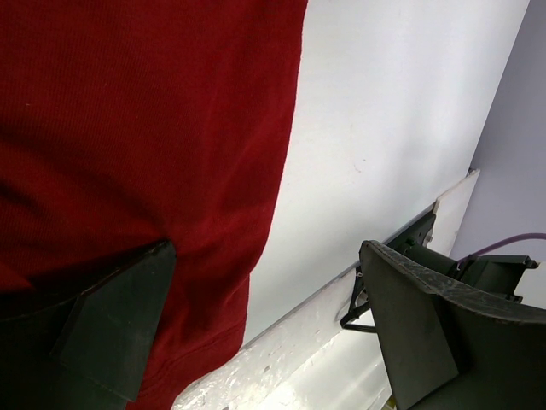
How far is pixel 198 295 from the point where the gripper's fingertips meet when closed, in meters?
0.043

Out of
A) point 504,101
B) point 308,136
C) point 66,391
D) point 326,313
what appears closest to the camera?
point 66,391

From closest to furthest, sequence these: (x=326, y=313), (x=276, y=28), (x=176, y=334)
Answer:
(x=276, y=28)
(x=176, y=334)
(x=326, y=313)

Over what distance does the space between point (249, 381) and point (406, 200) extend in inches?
9.73

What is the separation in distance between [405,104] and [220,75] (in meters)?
0.203

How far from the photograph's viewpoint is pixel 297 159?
196mm

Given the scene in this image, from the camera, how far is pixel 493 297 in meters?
0.083

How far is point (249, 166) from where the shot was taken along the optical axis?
154 millimetres

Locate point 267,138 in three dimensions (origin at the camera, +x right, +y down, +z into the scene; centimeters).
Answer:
(-0.4, -3.3, 15.5)

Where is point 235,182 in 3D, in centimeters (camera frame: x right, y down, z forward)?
(-1.8, -1.2, 15.1)

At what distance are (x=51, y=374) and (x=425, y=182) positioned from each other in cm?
40.3

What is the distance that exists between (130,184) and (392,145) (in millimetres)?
236

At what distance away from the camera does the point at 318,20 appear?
0.540 ft

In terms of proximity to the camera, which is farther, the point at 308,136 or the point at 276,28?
the point at 308,136

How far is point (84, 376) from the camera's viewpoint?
8.3 cm

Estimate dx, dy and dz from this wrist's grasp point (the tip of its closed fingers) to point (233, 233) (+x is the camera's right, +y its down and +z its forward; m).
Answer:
(-0.015, -0.005, 0.012)

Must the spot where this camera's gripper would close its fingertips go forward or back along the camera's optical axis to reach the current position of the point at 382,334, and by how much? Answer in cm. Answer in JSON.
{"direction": "back", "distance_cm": 3.3}

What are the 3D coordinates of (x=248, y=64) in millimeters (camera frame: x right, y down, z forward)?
(-11, -57, 131)

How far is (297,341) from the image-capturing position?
29.8 cm

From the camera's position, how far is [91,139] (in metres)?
0.096

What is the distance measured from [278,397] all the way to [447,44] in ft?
1.184

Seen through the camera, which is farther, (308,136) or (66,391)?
(308,136)

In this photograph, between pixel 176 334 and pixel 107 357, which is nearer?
pixel 107 357

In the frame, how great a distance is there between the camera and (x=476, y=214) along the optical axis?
0.616m

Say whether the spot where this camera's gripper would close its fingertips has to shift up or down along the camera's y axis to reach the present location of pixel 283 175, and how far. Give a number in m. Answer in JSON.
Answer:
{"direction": "up", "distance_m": 0.036}

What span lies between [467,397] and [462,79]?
0.374 m

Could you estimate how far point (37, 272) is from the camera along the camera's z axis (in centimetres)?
10.2
